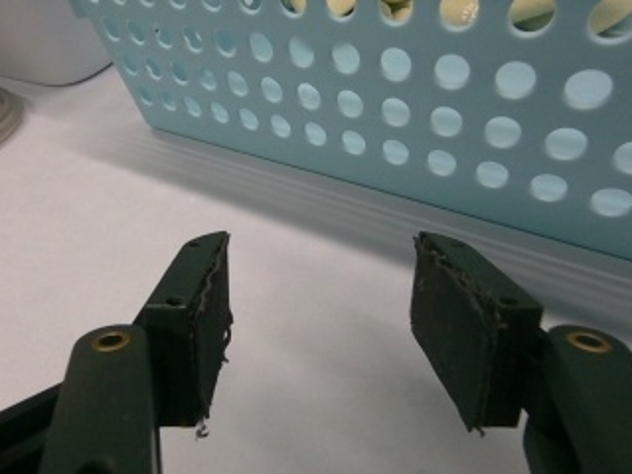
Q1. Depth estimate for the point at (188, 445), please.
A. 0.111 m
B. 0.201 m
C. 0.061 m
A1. A

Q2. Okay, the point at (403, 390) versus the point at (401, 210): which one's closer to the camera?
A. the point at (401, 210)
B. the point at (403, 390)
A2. B

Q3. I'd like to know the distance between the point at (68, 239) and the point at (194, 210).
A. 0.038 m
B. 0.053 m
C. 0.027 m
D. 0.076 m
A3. B

